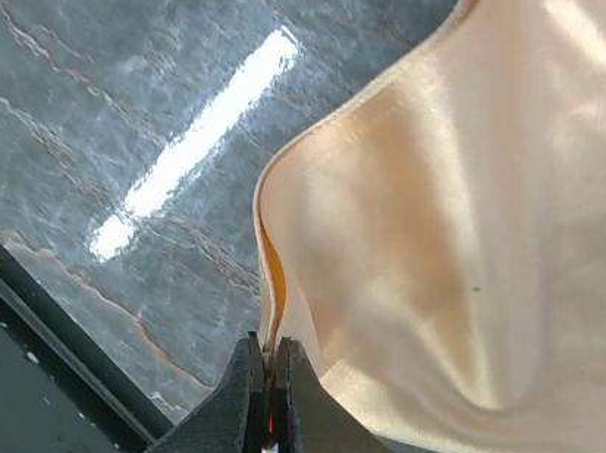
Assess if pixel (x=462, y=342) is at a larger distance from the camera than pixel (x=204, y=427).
yes
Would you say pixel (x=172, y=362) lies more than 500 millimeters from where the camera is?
no
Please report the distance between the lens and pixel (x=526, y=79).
182 millimeters
